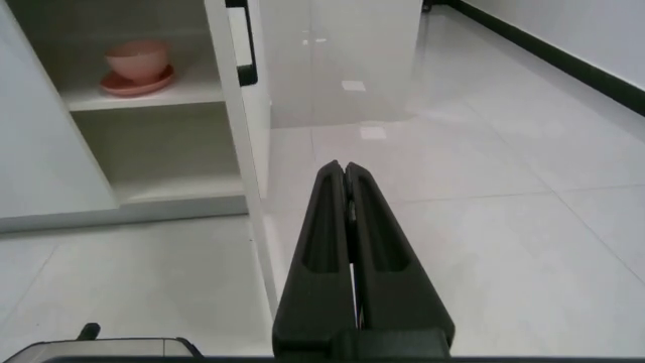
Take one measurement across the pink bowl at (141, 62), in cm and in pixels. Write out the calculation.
Real span ≈ 12.7 cm
Opposite edges: (108, 62), (167, 62)
Apparent span = 167 - 108 = 59 px
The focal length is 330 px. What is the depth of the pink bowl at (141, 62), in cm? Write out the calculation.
Distance from the camera = focal length * real span / apparent span = 330 * 12.7 / 59 = 71.0 cm
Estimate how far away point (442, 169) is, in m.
1.146
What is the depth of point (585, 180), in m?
1.092
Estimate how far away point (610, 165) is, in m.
1.150
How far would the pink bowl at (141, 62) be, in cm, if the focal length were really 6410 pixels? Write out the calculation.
Distance from the camera = focal length * real span / apparent span = 6410 * 12.7 / 59 = 1379.8 cm
